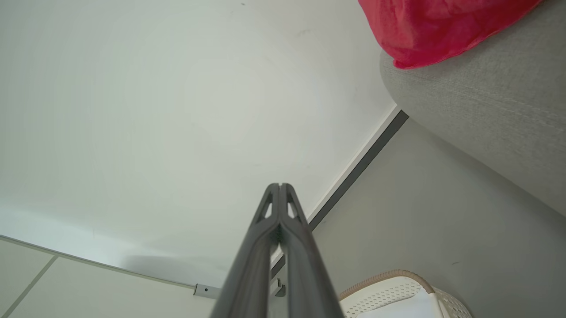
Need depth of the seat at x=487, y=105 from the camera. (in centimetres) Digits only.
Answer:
19.6
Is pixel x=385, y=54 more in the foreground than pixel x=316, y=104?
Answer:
yes
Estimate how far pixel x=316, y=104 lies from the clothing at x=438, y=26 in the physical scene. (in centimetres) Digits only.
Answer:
46.6
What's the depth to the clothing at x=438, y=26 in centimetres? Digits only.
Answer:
19.9
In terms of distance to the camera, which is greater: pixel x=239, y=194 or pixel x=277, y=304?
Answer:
pixel x=277, y=304
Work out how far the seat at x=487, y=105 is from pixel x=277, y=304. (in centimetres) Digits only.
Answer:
102.2
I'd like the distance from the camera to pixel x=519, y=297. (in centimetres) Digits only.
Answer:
32.5
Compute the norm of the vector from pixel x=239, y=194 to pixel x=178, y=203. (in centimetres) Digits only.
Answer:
23.8
